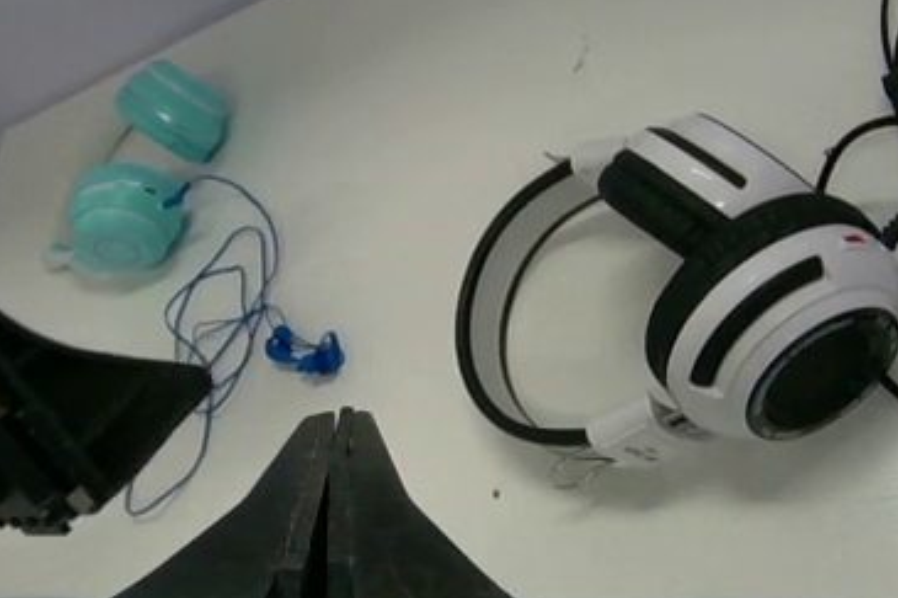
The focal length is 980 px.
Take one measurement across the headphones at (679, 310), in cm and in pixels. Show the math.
Actual size ~ 12.9 cm
Endpoints: (646, 132), (704, 439)
Size in the image = sqrt((704 - 646)**2 + (439 - 132)**2) = 312 px
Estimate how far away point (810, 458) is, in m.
0.405
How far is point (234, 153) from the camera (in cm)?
73.9
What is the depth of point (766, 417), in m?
0.362
